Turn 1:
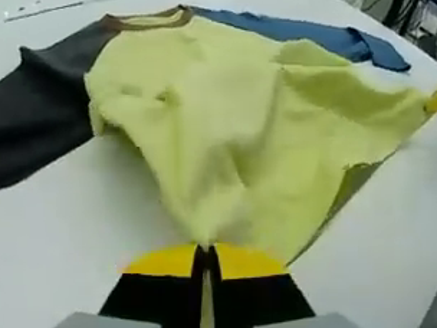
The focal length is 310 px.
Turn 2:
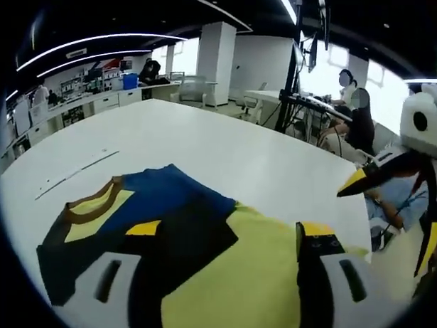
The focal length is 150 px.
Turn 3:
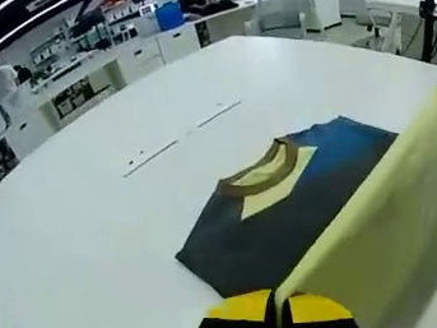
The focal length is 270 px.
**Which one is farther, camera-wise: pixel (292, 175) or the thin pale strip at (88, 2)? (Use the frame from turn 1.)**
the thin pale strip at (88, 2)

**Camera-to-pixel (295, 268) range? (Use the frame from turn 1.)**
about 18.8 cm

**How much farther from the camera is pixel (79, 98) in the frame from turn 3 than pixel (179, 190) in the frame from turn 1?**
415.2 cm

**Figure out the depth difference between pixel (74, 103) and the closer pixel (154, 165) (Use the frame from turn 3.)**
about 375.9 cm

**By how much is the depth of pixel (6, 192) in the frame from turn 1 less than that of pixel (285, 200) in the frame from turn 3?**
14.5 cm

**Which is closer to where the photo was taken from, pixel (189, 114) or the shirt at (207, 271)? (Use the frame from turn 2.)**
the shirt at (207, 271)

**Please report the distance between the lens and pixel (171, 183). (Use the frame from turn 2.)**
about 23.5 cm

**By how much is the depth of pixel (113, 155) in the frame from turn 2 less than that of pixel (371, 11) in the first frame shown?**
185.3 cm

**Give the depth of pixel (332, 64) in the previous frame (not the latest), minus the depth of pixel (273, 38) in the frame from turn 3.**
142.1 cm

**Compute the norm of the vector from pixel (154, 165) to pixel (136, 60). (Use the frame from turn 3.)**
about 203.8 cm

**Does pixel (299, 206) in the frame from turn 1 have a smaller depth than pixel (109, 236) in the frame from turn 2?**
no

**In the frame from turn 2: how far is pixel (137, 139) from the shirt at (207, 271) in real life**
about 37.6 cm

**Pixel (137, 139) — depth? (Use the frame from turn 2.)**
about 37.8 cm

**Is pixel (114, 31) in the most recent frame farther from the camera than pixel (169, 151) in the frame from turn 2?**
yes

